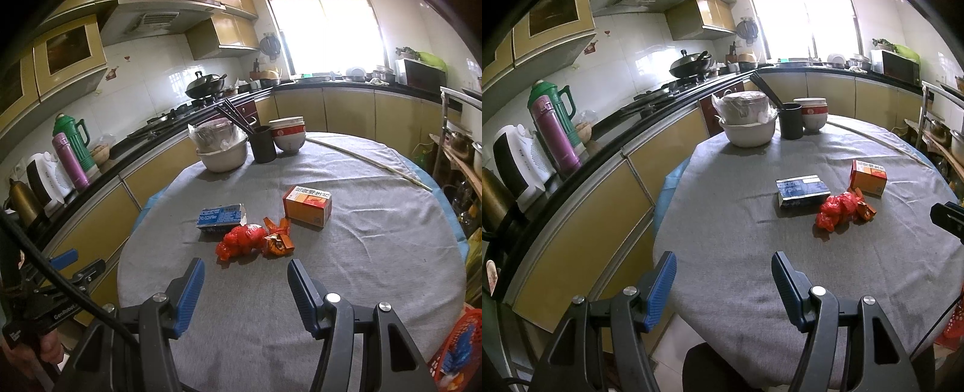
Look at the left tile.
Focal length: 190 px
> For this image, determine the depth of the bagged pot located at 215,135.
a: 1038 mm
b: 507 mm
b
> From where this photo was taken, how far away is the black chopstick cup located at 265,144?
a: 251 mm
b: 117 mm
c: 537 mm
c
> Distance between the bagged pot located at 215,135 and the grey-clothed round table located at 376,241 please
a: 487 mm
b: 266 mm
a
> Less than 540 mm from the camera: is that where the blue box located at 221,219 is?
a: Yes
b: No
a
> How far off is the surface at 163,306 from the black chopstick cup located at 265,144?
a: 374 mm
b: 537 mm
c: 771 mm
b
